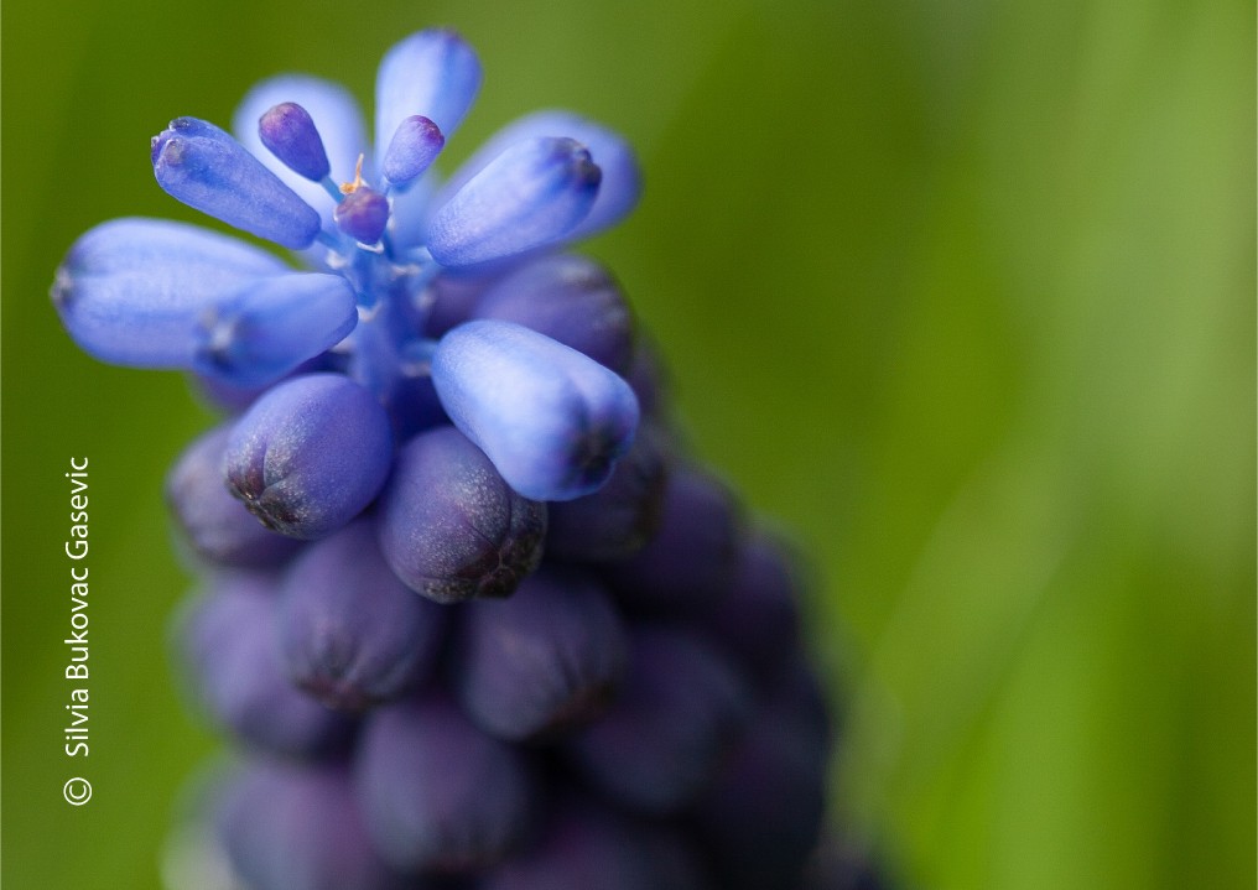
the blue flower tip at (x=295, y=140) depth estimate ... 5.0 cm.
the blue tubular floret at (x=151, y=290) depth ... 5.1 cm.
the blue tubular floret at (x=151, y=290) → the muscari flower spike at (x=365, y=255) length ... 0.5 cm.
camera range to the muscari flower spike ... 5.1 cm.
